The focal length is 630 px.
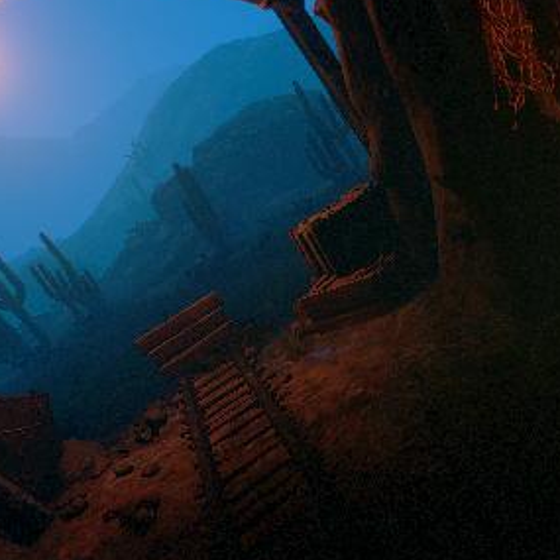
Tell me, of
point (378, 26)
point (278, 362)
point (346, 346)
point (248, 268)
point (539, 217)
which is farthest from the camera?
point (248, 268)

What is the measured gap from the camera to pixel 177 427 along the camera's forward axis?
23.2ft

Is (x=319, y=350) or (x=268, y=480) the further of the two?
(x=319, y=350)

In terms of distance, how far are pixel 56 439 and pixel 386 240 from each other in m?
4.39

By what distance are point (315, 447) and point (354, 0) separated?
333 centimetres

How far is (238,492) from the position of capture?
4609mm

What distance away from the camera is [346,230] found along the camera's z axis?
662 centimetres

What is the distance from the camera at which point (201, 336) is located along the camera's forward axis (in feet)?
26.7

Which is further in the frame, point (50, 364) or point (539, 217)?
point (50, 364)

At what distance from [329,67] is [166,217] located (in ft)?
104

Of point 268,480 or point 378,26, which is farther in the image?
point 268,480

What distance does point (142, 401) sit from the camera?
10.9 meters

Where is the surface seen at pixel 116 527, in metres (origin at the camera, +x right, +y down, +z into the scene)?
(-1.34, 2.08, 5.20)

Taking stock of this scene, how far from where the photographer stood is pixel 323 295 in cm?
668

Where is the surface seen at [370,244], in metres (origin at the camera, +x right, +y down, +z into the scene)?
(0.97, -0.34, 6.71)

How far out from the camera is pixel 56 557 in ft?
16.8

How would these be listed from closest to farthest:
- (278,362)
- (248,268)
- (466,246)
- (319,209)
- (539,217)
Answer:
(539,217)
(466,246)
(278,362)
(248,268)
(319,209)

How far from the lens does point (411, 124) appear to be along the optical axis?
18.2 feet

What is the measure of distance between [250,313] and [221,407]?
613 centimetres

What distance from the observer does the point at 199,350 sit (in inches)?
321

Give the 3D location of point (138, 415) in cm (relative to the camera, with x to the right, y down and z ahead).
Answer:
(-222, 222, 1024)

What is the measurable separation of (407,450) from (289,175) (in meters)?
31.1

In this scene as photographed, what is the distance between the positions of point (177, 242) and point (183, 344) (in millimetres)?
24337
